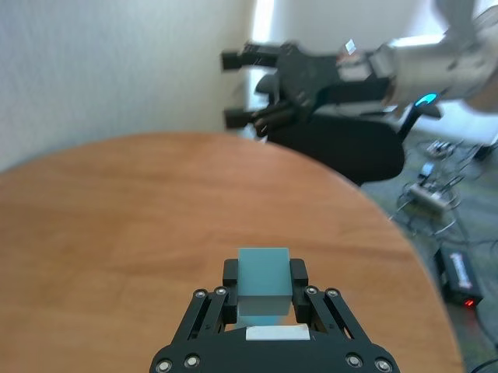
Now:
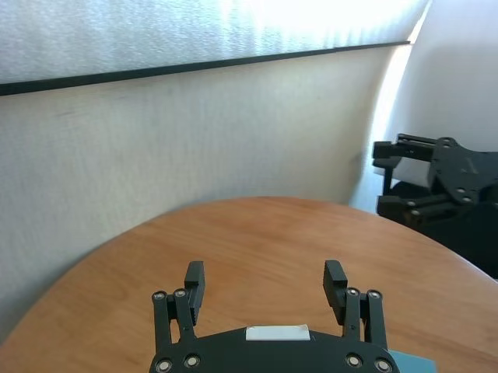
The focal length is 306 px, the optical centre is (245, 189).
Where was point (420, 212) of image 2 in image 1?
[263, 121]
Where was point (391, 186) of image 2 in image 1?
hidden
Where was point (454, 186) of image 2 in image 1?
[294, 92]
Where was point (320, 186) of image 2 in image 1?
[205, 118]
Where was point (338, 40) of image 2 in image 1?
out of view
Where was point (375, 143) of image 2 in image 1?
[223, 55]
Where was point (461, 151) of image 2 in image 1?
[301, 57]
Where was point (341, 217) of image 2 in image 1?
[217, 144]
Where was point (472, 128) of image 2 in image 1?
[339, 48]
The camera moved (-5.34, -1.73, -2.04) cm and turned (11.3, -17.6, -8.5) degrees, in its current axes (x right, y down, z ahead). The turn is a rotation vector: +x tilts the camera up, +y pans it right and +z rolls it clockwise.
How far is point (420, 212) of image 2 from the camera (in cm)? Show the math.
Same point in image 1: (263, 121)
Lens distortion: small
With the camera's turn undone = (263, 121) rotated by (-11.3, 17.6, 8.5) degrees = (367, 191)
Parallax in x = 367 − 420 = -53 px
Pixels from centre = 367 − 245 = 122 px
Depth = (focal length × move right − pixels from centre × move ahead) / parallax = (306 × (-5.34) − 122 × (-2.04)) / (-53) = (-1634.04 − (-248.88)) / (-53) = -1385.16 / (-53) = 26.1 cm
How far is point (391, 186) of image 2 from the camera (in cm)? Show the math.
Same point in image 1: hidden, so can't triangulate
Depth by eye ≈ 134.1 cm
